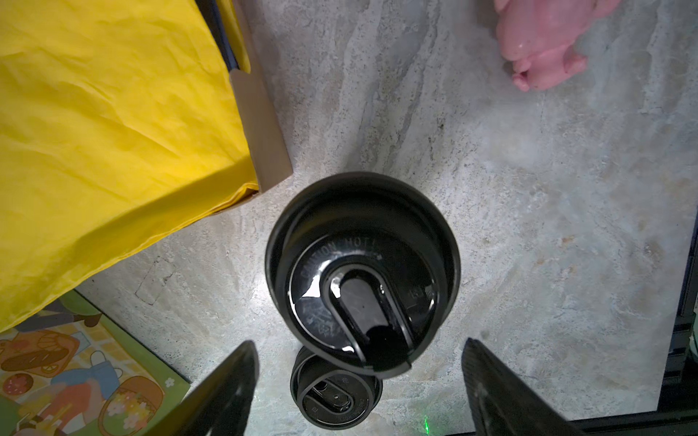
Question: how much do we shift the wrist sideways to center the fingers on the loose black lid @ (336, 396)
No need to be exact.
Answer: Left 2 cm.

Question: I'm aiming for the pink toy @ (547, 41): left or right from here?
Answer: Right.

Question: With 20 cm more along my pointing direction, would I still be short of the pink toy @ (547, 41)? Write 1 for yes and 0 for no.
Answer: 0

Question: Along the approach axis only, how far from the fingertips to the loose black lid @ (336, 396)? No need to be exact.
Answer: 7 cm.

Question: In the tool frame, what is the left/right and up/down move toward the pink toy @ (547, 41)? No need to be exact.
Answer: Right 10 cm and up 11 cm.

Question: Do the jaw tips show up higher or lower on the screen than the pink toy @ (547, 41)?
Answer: Lower.

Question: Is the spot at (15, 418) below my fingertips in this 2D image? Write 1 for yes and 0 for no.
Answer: 1.

